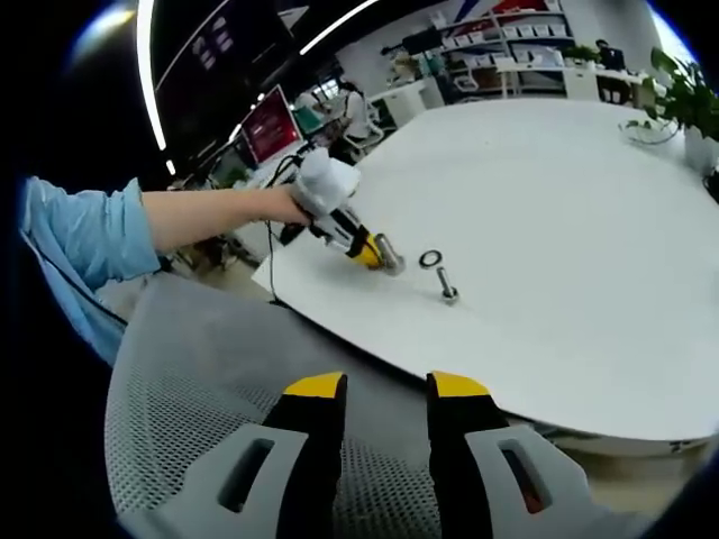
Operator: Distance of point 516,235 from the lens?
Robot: approximately 30.8 centimeters
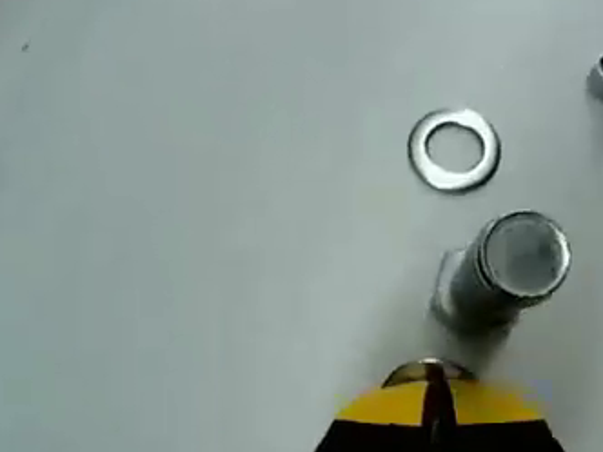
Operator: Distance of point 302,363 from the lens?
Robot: approximately 13.9 centimeters
